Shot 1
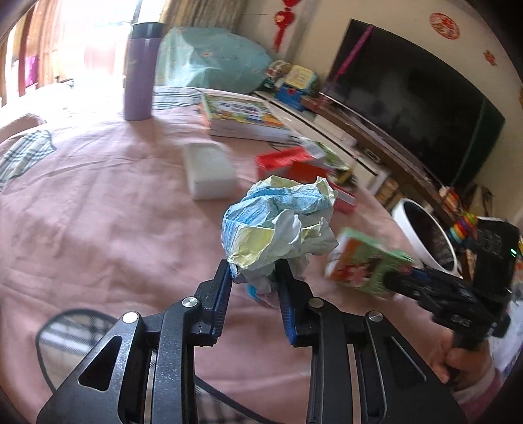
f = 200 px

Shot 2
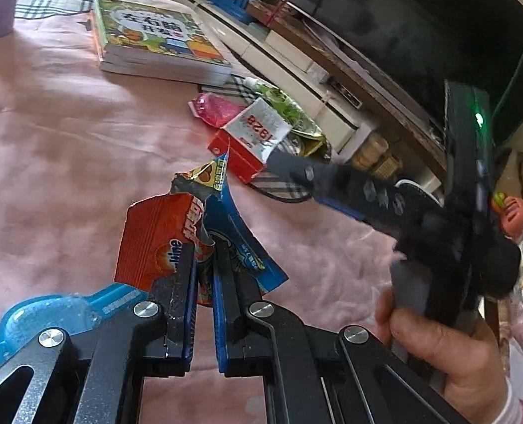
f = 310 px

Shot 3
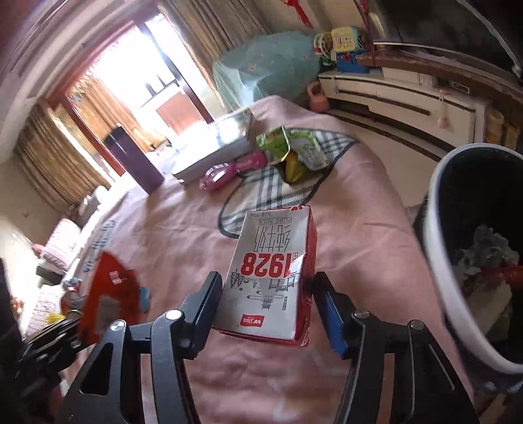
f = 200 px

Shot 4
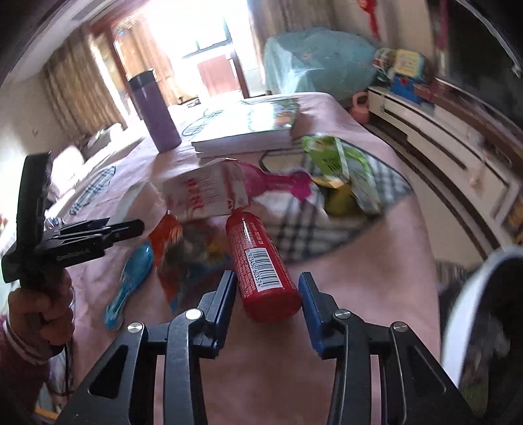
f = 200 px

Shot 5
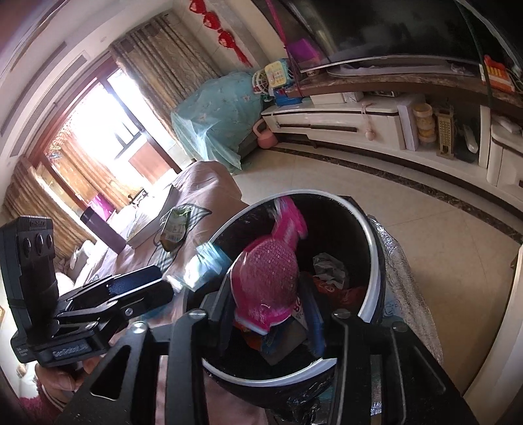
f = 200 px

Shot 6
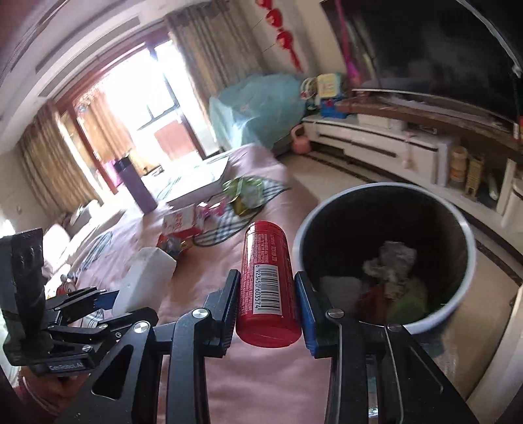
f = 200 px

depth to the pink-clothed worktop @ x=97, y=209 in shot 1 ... 16.6 cm
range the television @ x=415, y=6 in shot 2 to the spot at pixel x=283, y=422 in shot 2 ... 142.7 cm
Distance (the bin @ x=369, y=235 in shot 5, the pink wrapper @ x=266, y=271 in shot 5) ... 8.7 cm
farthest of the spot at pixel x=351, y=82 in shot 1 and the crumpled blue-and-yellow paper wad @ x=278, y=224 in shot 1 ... the spot at pixel x=351, y=82 in shot 1
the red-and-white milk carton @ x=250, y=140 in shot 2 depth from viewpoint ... 26.2 cm
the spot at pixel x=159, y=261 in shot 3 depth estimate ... 24.7 cm
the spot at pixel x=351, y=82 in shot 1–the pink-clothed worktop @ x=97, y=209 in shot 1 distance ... 154.9 cm
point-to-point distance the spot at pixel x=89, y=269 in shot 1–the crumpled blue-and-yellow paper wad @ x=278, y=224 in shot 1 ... 15.9 cm
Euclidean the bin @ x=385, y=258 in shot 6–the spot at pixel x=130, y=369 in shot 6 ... 31.4 cm
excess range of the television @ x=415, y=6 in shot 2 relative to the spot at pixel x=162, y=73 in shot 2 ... 66.4 cm
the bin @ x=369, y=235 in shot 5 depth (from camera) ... 13.9 cm
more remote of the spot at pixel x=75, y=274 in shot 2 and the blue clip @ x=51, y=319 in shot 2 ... the spot at pixel x=75, y=274 in shot 2
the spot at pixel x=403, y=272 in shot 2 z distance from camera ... 15.8 cm
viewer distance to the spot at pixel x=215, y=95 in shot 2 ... 33.9 cm
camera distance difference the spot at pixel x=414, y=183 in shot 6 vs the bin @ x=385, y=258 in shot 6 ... 57.5 cm
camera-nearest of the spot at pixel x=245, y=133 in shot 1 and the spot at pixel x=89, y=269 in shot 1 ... the spot at pixel x=89, y=269 in shot 1
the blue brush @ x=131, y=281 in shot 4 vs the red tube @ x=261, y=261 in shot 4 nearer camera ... the red tube
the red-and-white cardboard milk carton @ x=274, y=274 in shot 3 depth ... 10.6 cm
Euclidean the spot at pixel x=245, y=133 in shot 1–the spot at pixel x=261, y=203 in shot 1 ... 27.4 cm
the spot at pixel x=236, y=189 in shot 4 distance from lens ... 15.6 cm
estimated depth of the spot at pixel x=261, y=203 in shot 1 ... 10.4 cm
